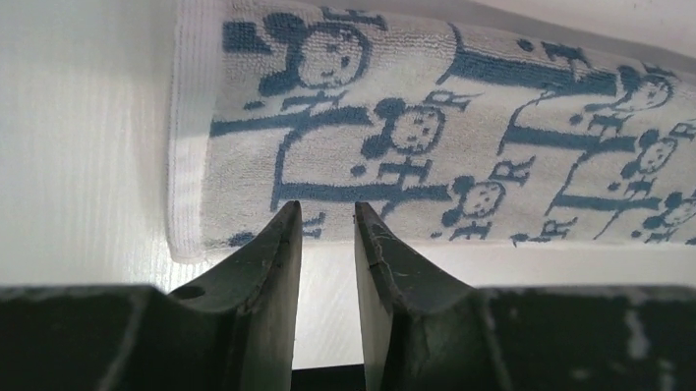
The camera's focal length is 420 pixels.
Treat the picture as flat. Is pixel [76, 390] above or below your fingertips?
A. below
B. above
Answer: A
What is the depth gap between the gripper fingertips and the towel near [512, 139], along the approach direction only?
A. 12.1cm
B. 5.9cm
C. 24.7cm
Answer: B
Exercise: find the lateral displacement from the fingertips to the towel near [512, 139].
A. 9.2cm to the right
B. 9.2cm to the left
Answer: A
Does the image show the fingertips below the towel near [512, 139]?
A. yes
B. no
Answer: A
